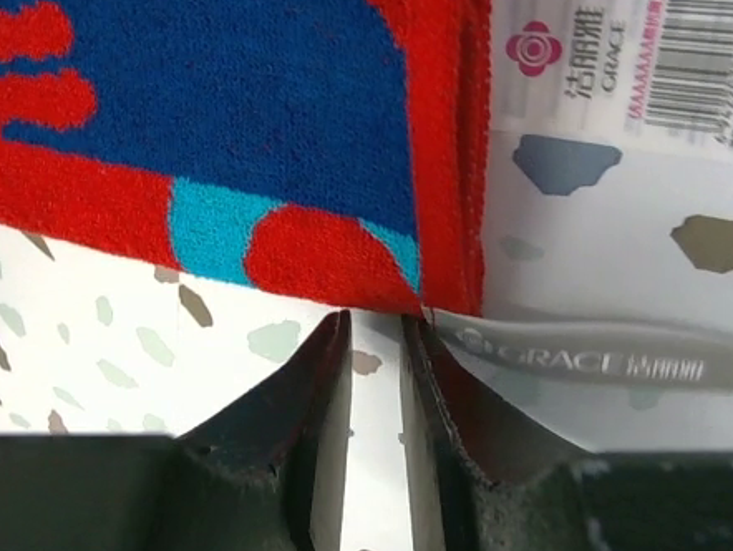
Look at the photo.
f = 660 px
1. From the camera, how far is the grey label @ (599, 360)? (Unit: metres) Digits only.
0.132
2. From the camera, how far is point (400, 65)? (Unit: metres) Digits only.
0.112
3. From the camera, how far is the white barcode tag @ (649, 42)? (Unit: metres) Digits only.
0.103
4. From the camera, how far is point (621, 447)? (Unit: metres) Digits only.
0.143
